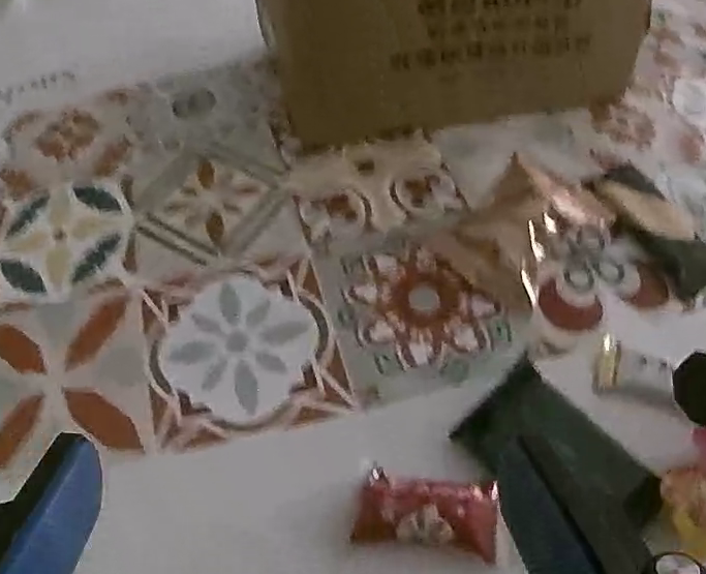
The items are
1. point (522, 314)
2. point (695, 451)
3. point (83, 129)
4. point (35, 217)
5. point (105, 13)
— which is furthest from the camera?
point (105, 13)

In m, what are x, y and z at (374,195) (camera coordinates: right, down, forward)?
(0.012, -0.050, 0.347)

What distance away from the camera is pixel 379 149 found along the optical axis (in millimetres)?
371

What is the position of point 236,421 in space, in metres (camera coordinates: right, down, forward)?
(-0.049, 0.058, 0.265)

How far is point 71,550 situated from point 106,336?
0.692ft

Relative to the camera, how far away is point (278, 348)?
288 millimetres

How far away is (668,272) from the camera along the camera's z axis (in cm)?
30.7

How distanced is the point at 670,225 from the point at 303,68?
8.47 inches

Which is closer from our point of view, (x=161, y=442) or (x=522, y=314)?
(x=161, y=442)

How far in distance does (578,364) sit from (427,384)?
71mm

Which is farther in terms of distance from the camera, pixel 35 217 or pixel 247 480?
pixel 35 217

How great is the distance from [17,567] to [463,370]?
226 millimetres

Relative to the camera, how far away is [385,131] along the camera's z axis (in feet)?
1.219

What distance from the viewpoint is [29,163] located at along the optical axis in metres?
0.377

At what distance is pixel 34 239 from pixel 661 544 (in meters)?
0.354

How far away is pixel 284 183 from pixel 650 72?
0.295 metres

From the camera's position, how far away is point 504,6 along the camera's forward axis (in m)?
0.318

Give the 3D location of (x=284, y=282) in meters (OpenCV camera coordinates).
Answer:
(-0.033, -0.002, 0.311)

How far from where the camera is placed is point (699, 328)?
0.288 metres

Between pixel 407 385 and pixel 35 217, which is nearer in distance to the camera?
pixel 407 385

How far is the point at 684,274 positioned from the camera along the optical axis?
0.984ft

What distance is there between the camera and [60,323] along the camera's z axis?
0.297 metres

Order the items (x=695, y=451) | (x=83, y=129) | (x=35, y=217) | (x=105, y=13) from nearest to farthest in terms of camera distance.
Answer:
(x=695, y=451)
(x=35, y=217)
(x=83, y=129)
(x=105, y=13)
